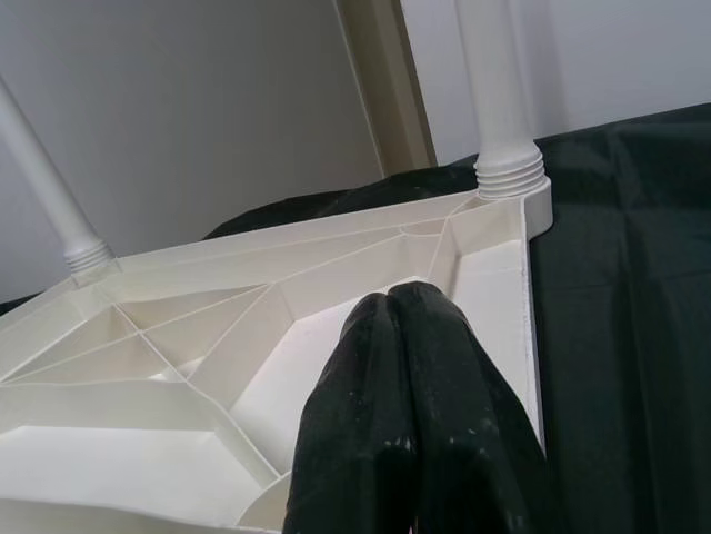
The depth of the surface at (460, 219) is 28.8 cm.
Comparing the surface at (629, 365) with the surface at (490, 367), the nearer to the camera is the surface at (490, 367).
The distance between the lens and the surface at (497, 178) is 29.6 cm.
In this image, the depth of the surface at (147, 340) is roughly 30.1 cm.
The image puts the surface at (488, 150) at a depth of 29.8 cm.
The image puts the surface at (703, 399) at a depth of 15.6 cm.
